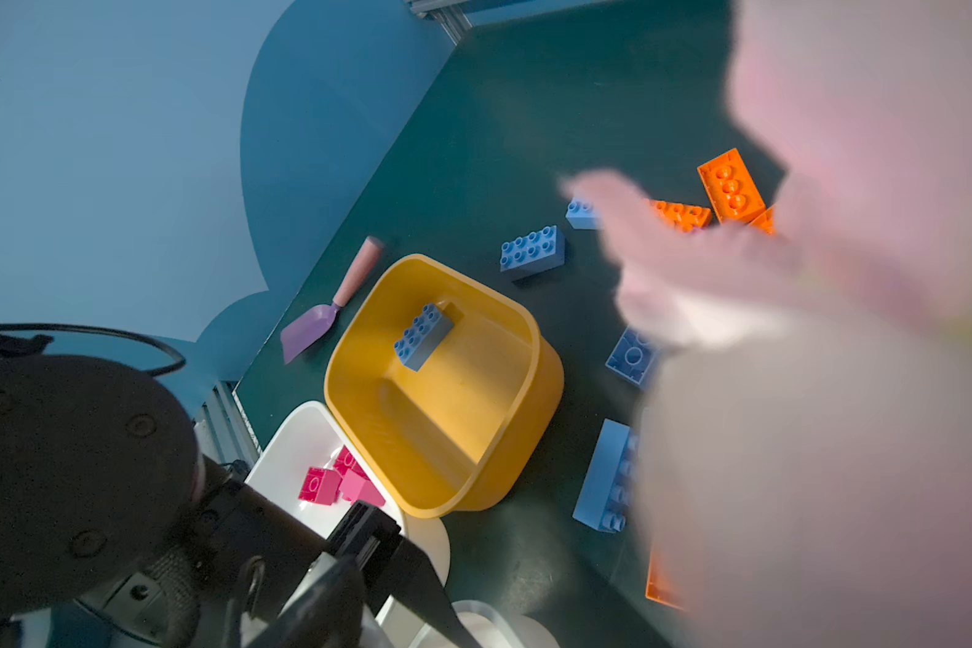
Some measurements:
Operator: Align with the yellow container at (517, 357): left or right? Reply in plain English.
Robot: Compared with the jaws, the yellow container at (517, 357) is off to the left.
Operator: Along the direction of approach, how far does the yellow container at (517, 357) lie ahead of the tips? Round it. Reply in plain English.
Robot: The axial distance from the jaws to the yellow container at (517, 357) is 27 cm.
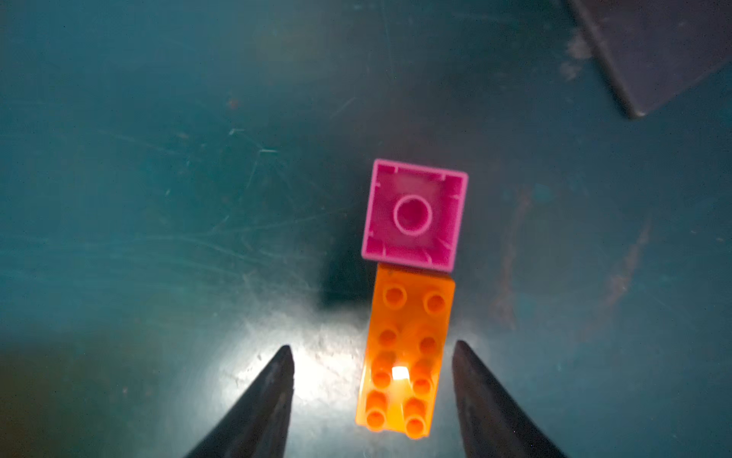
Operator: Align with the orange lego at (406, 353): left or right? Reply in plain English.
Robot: Compared with the jaws, the orange lego at (406, 353) is off to the right.
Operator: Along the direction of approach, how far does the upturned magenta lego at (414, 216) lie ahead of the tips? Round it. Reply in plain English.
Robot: The axial distance from the jaws to the upturned magenta lego at (414, 216) is 2 cm.
